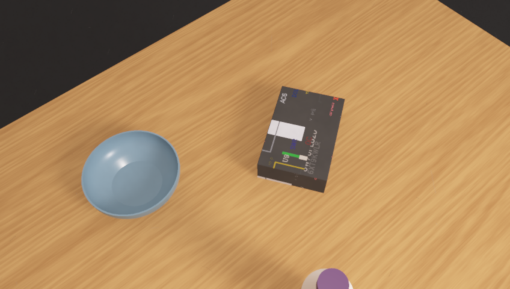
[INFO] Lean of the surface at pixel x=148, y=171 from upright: 90 deg
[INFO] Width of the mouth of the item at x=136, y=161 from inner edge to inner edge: 13 centimeters
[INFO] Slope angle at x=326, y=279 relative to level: 0 deg
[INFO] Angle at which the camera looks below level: 58 deg
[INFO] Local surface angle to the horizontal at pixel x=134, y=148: 39 deg
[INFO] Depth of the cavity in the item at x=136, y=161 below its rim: 4 centimeters
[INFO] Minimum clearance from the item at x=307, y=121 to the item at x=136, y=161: 10 centimeters
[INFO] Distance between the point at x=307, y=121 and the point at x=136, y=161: 25 centimeters
